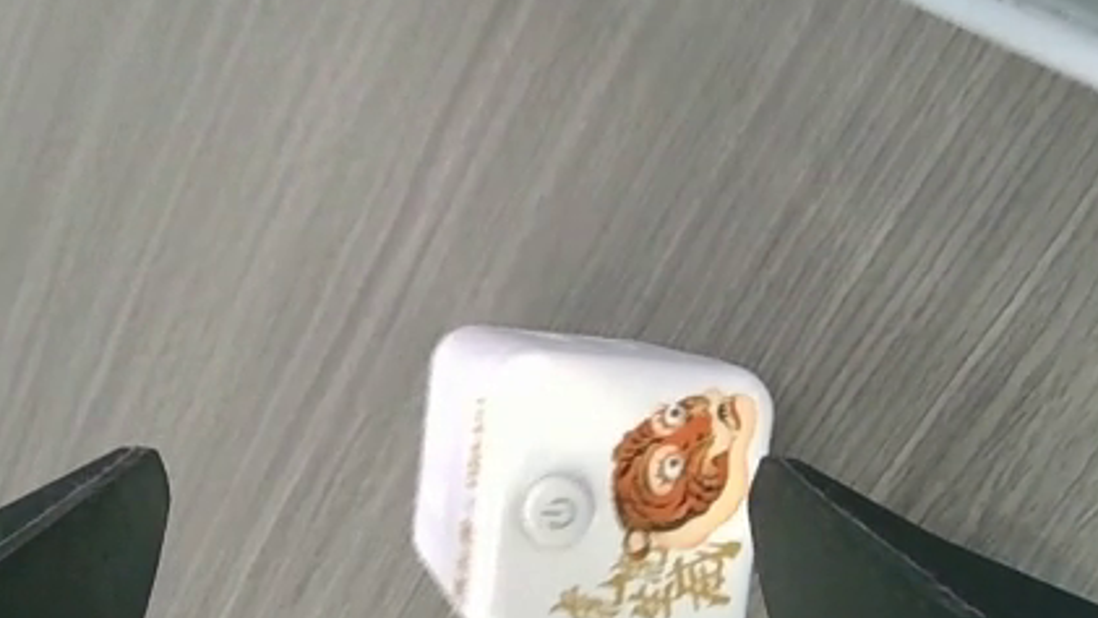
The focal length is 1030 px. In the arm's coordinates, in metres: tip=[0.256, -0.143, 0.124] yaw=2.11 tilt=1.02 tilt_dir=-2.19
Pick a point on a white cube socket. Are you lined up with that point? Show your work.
White cube socket: pixel (585, 460)
Spot straight below the gripper: (556, 462)
Gap right in the picture ≈ 0.004 m
Gap up in the picture ≈ 0.000 m
Picture right, in the arm's axes = (cos(yaw), sin(yaw)) = (cos(2.11), sin(2.11)) = (-0.513, 0.858)
Picture up, in the arm's axes = (-sin(yaw), cos(yaw)) = (-0.858, -0.513)
Move = gap right × picture right + gap up × picture up = 0.004 × (-0.513, 0.858) + 0.000 × (-0.858, -0.513) = (-0.002, 0.003) m
New position = tip + move = (0.256, -0.143) + (-0.002, 0.003) = (0.254, -0.140) m
Distance to move = √((-0.002)² + 0.003²) = 0.004 m
Lined up (within 0.02 m)? 0.004 < 0.02, so yes
